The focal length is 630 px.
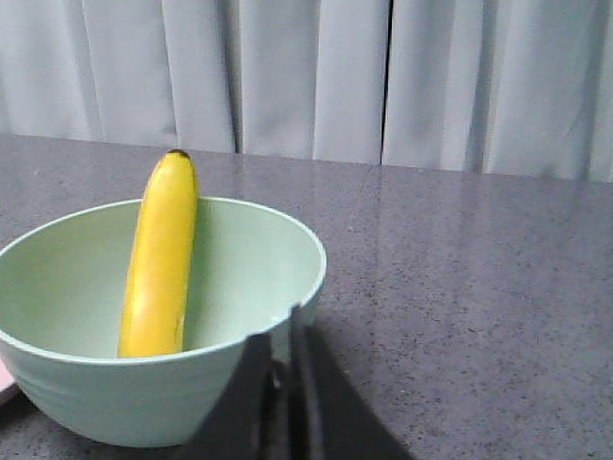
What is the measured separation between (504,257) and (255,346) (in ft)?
1.718

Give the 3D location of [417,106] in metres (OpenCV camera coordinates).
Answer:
(0.136, -0.154, 0.787)

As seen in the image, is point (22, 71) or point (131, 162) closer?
point (131, 162)

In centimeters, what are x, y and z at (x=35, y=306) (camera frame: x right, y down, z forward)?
(-17.1, 4.8, 39.5)

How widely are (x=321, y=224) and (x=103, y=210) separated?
265 mm

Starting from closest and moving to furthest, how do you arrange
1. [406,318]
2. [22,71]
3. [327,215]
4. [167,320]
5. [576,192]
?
1. [167,320]
2. [406,318]
3. [327,215]
4. [576,192]
5. [22,71]

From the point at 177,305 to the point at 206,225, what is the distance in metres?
0.077

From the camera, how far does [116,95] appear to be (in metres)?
0.864

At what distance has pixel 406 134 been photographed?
80.5cm

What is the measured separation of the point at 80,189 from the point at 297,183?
25.8 centimetres

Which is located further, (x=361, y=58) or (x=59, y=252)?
(x=361, y=58)

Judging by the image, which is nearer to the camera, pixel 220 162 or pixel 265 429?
pixel 265 429

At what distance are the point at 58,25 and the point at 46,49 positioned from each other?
41 millimetres

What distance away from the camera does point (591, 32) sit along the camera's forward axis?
2.327 feet

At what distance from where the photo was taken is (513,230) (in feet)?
2.123

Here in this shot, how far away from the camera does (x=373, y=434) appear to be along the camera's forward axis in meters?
0.080

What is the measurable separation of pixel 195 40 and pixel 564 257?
1.662 ft

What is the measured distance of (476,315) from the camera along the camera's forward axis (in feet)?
1.649

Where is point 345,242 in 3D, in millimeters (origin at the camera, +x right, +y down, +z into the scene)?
(37, 12, 618)

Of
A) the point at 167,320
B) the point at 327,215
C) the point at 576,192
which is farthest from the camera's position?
the point at 576,192

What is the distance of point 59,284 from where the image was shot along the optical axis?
16.49 inches

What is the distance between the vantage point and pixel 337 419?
84mm

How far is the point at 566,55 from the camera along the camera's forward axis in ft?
2.370
